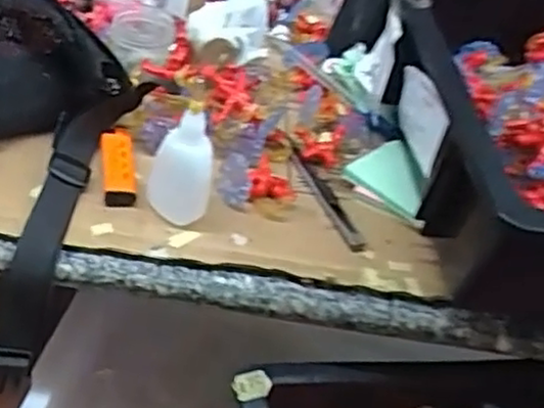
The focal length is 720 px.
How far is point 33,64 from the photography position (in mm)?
531

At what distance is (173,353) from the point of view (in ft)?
2.276

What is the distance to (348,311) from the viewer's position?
0.491 meters

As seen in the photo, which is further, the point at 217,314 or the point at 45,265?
the point at 217,314

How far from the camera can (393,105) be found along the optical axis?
631 mm

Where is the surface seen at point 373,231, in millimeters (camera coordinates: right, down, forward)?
(66, 20, 539)

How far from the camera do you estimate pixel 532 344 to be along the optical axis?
1.695ft

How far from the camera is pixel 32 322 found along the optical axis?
47.2cm

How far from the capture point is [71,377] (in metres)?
0.610

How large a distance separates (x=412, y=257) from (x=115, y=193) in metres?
0.209

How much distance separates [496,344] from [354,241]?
0.109 meters

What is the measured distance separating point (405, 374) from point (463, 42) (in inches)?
11.96

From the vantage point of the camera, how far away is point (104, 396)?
0.630 meters

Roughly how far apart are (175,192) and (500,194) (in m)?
0.191

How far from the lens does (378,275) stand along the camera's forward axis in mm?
506

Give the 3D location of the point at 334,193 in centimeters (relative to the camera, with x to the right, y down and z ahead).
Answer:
(4.2, -0.7, 56.3)

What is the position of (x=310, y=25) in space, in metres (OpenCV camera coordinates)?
(0.030, -0.172, 0.734)

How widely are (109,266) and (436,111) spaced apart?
0.825ft

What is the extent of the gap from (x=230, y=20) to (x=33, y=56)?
17.4cm
